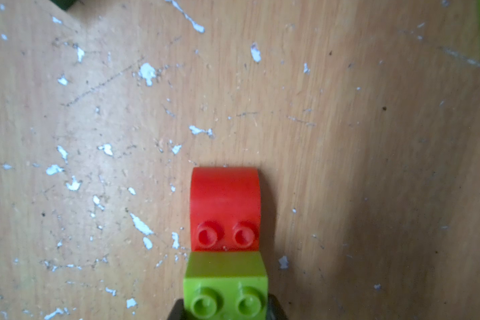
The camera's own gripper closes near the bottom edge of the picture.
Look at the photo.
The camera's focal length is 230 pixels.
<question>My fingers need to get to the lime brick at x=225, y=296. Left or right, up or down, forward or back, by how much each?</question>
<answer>right by 2 millimeters, up by 16 millimeters, back by 6 millimeters</answer>
